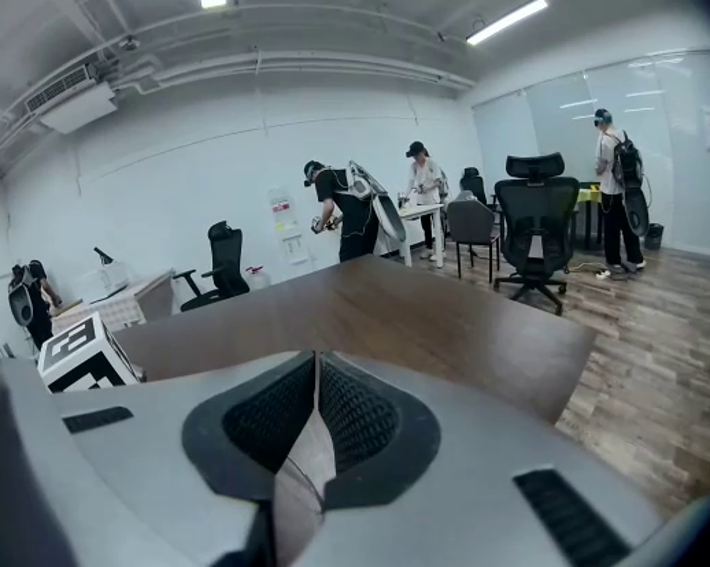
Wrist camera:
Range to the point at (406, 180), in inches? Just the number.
114.2

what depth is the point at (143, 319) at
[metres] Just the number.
1.171

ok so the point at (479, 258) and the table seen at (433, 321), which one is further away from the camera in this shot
point at (479, 258)

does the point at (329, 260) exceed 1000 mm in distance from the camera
yep

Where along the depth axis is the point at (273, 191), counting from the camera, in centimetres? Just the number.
205.3

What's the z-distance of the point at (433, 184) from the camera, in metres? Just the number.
2.321

